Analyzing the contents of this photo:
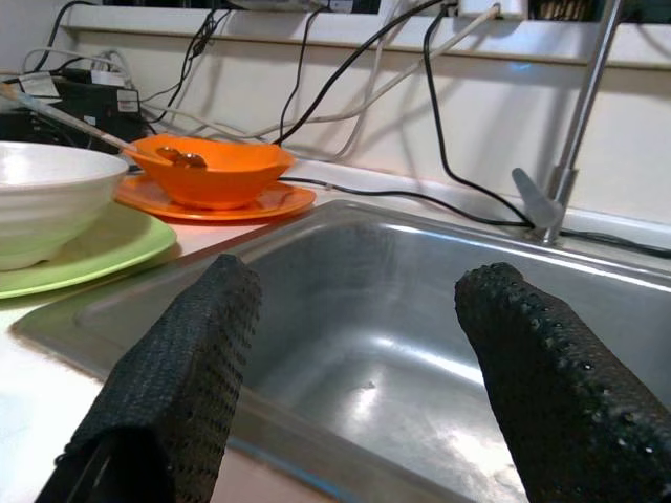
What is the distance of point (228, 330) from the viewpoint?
0.256 ft

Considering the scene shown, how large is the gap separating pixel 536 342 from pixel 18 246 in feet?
0.957

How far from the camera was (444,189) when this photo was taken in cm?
57.3

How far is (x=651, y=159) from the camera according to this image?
1.543 feet

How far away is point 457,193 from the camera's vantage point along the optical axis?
564 millimetres

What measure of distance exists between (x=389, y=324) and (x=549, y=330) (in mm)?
465

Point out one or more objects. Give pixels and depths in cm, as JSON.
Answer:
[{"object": "white bowl", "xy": [47, 199], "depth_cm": 23.9}]

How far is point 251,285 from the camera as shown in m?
0.097

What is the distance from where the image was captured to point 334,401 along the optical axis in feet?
1.501

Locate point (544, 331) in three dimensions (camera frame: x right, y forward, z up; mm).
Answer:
(35, 70, -14)

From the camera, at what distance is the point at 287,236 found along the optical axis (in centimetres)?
42.2

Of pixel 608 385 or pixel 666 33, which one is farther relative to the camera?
pixel 666 33

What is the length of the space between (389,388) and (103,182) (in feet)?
1.203

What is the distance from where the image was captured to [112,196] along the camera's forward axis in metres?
0.289

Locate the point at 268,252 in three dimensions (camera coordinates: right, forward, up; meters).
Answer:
(-0.062, 0.388, -0.006)

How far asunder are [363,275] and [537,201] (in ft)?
0.685

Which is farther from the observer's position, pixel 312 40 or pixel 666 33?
pixel 312 40

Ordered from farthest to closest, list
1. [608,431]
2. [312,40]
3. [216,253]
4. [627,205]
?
1. [312,40]
2. [627,205]
3. [216,253]
4. [608,431]
